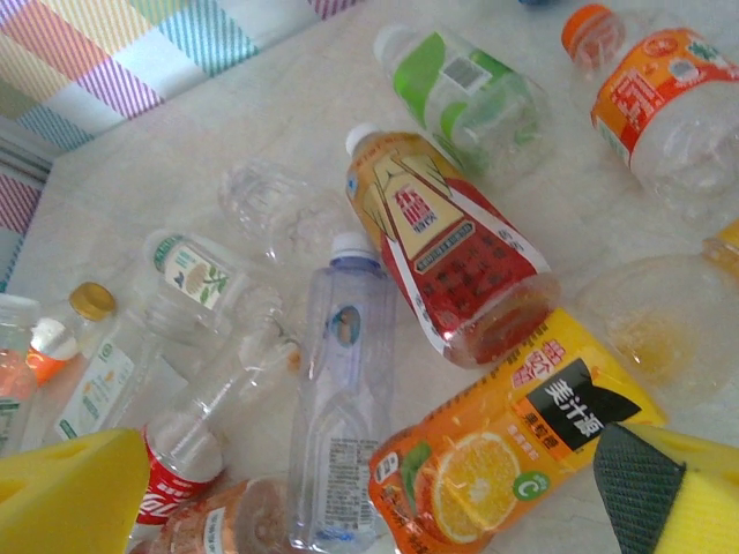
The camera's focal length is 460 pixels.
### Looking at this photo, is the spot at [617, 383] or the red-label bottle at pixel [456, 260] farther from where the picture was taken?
the red-label bottle at pixel [456, 260]

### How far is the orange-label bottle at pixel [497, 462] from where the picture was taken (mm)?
about 186 millimetres

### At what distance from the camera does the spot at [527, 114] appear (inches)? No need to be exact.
about 10 inches

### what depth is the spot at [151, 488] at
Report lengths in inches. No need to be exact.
about 11 inches

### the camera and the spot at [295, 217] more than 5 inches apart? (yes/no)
yes

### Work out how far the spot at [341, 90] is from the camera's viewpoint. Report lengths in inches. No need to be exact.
about 16 inches

